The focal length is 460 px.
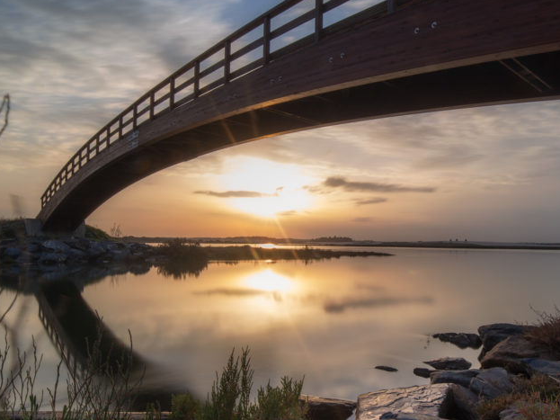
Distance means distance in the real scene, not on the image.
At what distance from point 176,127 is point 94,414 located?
44.6ft

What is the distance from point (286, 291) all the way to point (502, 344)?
1271 centimetres

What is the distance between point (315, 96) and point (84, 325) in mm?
8116

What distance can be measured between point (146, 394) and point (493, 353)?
218 inches

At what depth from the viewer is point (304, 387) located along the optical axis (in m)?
7.14

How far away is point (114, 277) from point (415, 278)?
16.0m

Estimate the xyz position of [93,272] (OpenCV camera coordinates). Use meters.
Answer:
(-9.85, 3.46, 26.09)

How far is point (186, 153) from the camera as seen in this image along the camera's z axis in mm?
19484

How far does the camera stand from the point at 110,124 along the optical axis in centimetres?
2204

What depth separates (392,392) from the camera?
539 centimetres

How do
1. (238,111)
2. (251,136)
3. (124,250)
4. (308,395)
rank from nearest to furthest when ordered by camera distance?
1. (308,395)
2. (238,111)
3. (251,136)
4. (124,250)

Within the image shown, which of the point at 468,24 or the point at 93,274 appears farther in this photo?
the point at 93,274

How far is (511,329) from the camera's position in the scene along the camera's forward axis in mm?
9693

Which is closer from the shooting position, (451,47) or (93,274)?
(451,47)

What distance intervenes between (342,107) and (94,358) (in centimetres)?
929

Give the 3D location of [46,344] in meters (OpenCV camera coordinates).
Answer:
(-4.72, 2.79, 9.96)

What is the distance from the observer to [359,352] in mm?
9297

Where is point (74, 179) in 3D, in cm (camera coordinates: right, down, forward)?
(-1105, -159, 2696)

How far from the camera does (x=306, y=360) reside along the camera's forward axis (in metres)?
8.77

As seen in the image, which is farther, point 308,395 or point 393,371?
point 393,371

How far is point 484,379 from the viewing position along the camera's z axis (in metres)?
5.53

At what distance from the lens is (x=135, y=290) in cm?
1905

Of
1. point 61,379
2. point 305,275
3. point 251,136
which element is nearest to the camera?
point 61,379
